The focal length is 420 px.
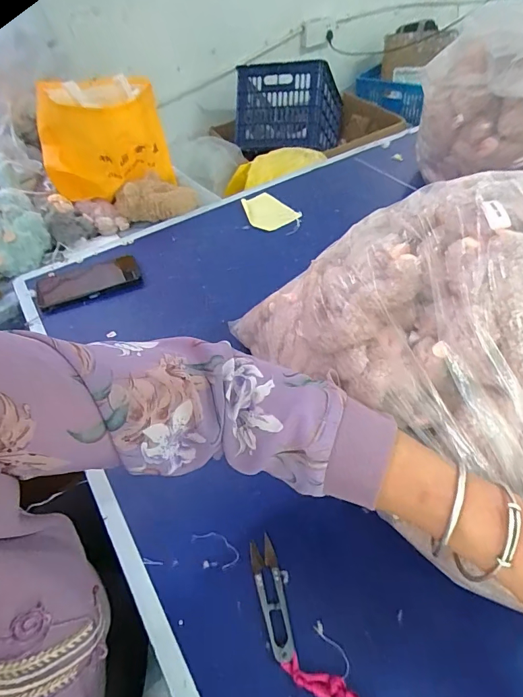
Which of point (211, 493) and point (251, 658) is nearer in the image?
point (251, 658)

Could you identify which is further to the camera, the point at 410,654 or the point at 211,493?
the point at 211,493

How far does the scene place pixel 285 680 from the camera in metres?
0.34

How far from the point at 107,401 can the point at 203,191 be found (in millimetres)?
727

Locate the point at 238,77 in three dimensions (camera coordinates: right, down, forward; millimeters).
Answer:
(-79, -916, 1409)

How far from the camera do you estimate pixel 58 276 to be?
0.71 meters

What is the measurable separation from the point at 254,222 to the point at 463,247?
0.51m

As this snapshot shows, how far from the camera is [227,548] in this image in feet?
1.32

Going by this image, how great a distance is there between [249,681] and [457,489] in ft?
0.76

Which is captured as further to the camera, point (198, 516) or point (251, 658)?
point (198, 516)

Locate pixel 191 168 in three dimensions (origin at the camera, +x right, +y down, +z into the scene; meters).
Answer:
(-0.245, -0.626, 1.445)

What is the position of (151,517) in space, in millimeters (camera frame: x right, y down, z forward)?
(-112, 172, 423)

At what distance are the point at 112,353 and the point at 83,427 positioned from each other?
0.06 metres

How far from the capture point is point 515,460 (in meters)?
0.31

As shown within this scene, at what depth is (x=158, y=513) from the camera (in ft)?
1.40

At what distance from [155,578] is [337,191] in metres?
0.74

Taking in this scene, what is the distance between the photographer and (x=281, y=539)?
1.321 feet

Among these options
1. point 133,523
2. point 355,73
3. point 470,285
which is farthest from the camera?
point 355,73

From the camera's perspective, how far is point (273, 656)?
0.34 metres

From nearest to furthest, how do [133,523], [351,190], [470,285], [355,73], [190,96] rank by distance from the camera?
[470,285] → [133,523] → [351,190] → [190,96] → [355,73]

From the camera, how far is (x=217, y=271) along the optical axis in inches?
27.70

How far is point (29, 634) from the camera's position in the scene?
0.25 meters

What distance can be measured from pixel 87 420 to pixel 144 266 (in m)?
0.51
